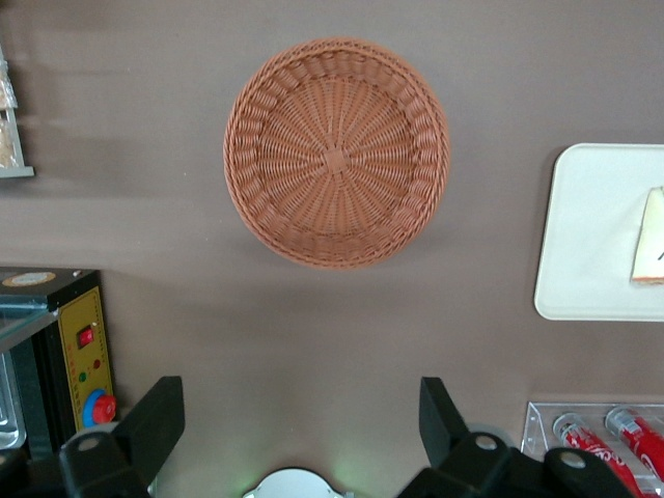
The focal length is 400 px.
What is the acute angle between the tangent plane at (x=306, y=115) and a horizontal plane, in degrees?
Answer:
2 deg
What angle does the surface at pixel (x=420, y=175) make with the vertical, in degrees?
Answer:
38 deg
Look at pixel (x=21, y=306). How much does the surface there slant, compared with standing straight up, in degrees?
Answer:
73 deg
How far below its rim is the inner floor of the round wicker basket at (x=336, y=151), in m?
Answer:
0.046 meters
